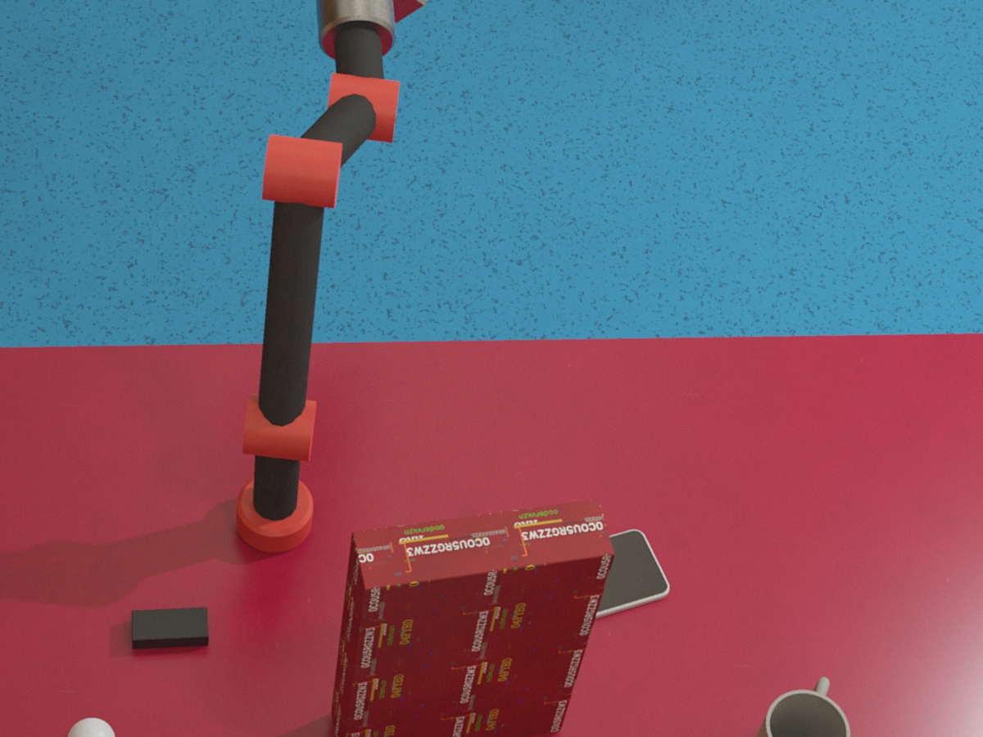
1. Where along the depth axis is the mug seen at 805,715, counting from the camera (m)? A rough figure will do.
That's 1.8 m.
2. Less than 3 m from the camera: is that where the box seen at 469,623 is?
Yes
3. Give me the range from the camera to the block seen at 169,628. (in m) A rough figure will do.
Approximately 1.9 m.
4. What's the camera-distance offset of the spot at pixel 899,312 beyond the spot at pixel 481,590 (m)? A rough figure will do.
Roughly 1.4 m farther from the camera.
